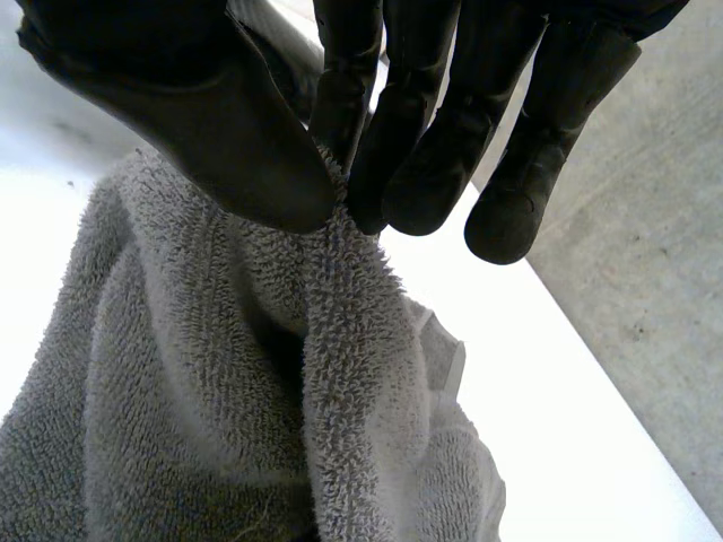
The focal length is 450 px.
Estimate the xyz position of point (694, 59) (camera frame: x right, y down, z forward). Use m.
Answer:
(0.468, -0.289, 0.613)

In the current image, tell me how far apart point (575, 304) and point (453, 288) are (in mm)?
299

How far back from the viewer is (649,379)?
2.077 feet

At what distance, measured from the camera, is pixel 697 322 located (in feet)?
1.960

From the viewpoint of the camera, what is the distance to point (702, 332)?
0.593 metres

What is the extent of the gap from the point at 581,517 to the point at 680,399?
0.319m

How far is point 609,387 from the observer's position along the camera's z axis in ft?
2.113

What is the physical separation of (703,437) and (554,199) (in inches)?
15.63

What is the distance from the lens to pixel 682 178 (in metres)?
0.616

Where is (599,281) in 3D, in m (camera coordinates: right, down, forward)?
(0.375, 0.022, 0.687)

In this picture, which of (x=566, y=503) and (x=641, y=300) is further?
(x=641, y=300)

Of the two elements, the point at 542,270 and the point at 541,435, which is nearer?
the point at 541,435

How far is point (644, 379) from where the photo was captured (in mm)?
636

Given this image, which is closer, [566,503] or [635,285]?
[566,503]

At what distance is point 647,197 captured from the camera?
0.645m

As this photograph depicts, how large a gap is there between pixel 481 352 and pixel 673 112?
469 mm

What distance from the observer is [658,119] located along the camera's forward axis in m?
0.641
